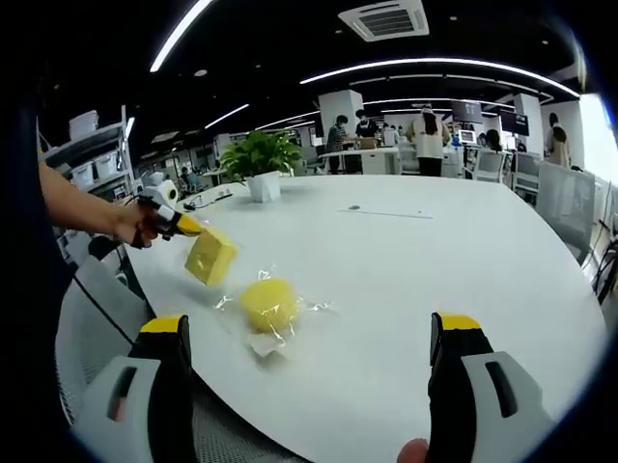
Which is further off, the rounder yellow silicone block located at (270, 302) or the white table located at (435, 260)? white table
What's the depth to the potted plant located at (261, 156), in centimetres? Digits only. 78.2
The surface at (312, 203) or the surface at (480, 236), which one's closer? surface at (480, 236)
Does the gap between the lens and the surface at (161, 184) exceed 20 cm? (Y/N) Y
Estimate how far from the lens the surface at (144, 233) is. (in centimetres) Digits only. 32.2
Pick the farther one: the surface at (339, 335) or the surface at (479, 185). surface at (479, 185)
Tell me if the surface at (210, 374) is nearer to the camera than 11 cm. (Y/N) N
